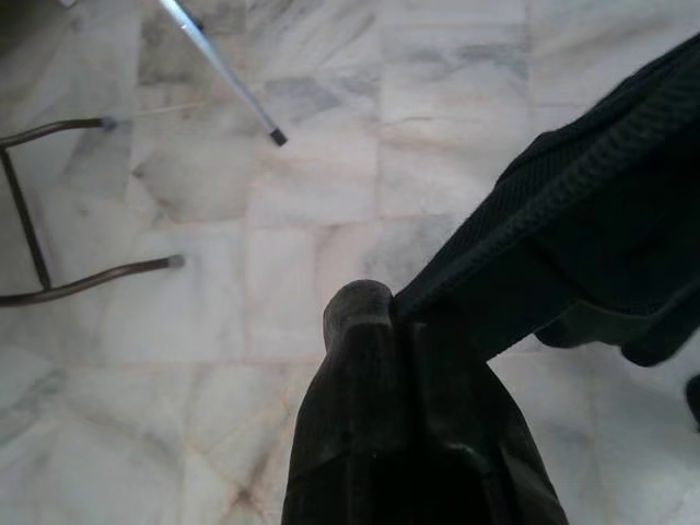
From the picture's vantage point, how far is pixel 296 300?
0.816 m

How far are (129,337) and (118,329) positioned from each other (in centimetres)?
3.3

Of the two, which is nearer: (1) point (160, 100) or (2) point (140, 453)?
(2) point (140, 453)

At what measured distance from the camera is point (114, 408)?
851 millimetres

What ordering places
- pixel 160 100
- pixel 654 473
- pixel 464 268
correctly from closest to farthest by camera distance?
pixel 464 268
pixel 654 473
pixel 160 100

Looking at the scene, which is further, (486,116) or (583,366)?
(486,116)

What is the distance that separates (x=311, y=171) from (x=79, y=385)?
2.077 ft

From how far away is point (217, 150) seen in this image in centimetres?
95.9

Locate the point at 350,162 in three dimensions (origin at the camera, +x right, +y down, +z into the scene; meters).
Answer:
(-0.004, -0.198, 0.865)

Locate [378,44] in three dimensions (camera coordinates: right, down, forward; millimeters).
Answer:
(56, -464, 928)

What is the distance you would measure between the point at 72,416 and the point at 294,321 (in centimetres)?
49.4

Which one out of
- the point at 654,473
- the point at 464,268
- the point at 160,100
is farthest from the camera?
the point at 160,100

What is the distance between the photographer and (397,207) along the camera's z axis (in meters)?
0.815

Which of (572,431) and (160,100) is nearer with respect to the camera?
(572,431)

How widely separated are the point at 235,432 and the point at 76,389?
1.201ft

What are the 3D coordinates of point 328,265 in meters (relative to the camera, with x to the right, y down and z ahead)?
(-0.044, 0.003, 0.817)

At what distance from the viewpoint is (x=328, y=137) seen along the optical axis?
894 mm

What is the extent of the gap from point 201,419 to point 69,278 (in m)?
0.456

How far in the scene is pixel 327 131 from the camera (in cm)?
89.9

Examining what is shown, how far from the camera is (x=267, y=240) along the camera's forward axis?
86.5cm

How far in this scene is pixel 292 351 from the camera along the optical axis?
2.600 feet

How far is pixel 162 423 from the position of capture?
81.9cm

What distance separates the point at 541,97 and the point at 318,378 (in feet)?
2.906
